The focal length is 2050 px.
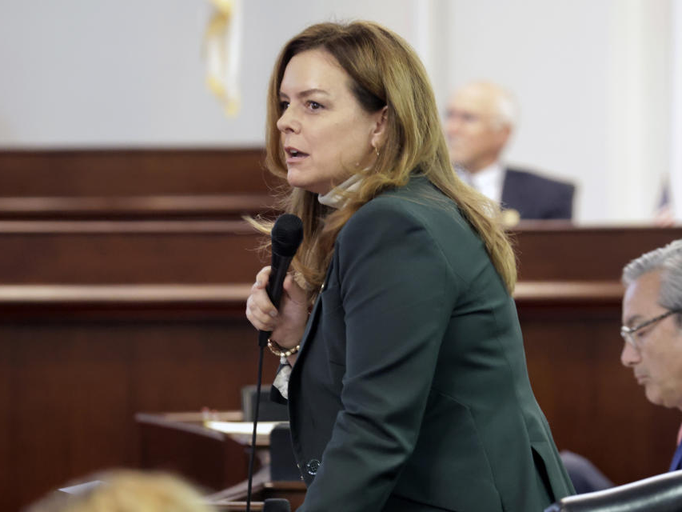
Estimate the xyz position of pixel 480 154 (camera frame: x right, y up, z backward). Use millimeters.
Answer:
(741, 543, -10892)

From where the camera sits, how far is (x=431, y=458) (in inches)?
124

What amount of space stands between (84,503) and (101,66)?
14.7 meters

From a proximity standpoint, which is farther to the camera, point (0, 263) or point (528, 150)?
point (528, 150)

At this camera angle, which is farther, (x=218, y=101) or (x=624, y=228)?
(x=218, y=101)

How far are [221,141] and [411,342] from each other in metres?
13.3

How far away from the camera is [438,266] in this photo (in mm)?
3065

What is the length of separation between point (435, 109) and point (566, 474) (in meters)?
0.68

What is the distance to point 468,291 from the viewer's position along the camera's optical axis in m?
3.17

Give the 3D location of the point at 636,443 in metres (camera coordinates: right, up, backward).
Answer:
(1.03, -0.65, -7.10)

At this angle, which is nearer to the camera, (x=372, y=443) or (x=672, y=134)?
(x=372, y=443)

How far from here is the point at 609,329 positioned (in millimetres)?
7186

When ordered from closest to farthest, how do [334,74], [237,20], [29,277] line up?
[334,74], [29,277], [237,20]

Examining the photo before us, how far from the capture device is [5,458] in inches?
278

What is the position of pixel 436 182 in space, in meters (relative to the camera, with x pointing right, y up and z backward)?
(0.16, 0.12, -3.49)

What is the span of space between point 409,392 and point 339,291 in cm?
29

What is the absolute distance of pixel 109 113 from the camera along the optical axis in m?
16.2

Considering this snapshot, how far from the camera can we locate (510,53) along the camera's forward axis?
15.5 metres

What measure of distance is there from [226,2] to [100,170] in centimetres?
381

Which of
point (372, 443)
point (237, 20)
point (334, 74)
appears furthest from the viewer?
point (237, 20)

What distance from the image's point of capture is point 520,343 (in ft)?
11.1

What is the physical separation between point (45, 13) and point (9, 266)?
30.2 ft

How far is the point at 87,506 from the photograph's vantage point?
1678mm
